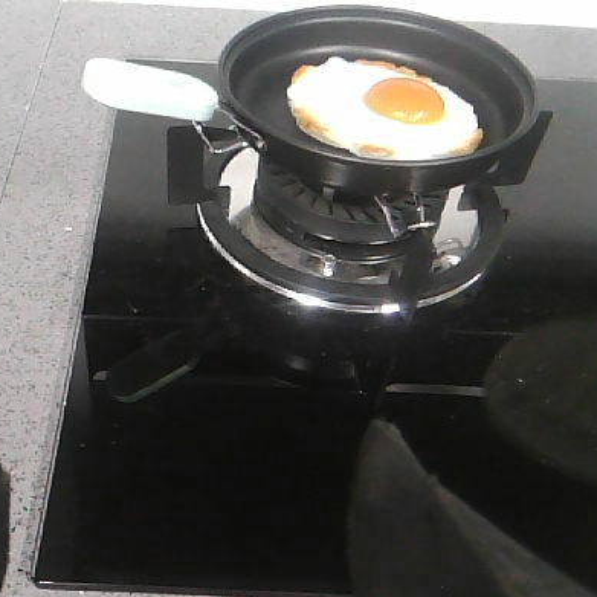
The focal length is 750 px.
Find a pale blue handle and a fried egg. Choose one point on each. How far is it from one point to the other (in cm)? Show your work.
Pale blue handle: at (150, 87), depth: about 33.1 cm
Fried egg: at (385, 107), depth: about 39.5 cm
Gap across the image: about 12.0 cm
Depth gap = 39.5 - 33.1 = 6.4 cm
Straight-line distance = sqrt(gap across the image^2 + depth gap^2) = sqrt(12.0^2 + 6.4^2) = 13.6 cm
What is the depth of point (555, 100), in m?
0.559
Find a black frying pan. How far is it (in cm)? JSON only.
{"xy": [322, 156], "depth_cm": 34.1}
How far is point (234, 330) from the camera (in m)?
0.388
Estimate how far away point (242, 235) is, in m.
0.418
